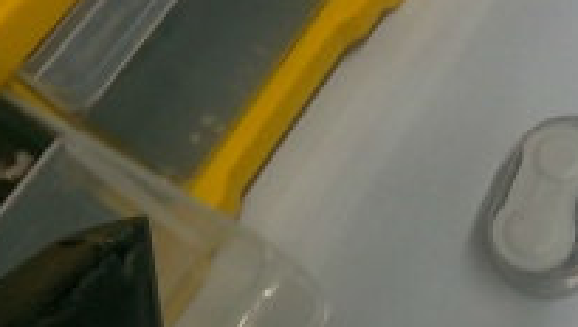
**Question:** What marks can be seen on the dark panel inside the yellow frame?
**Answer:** A few small pale specks

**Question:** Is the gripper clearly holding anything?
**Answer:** No, nothing visible in its grip

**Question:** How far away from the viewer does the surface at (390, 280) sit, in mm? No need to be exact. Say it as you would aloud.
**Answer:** Two hundred twenty millimetres

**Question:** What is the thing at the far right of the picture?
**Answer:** A small rounded case, whitish inside

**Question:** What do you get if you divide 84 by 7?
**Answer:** Dividing 84 by 7 gives 12.

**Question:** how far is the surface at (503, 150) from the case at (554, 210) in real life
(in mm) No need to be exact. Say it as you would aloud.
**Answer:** Forty-two millimetres

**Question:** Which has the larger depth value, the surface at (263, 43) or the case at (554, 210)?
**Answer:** The surface at (263, 43)

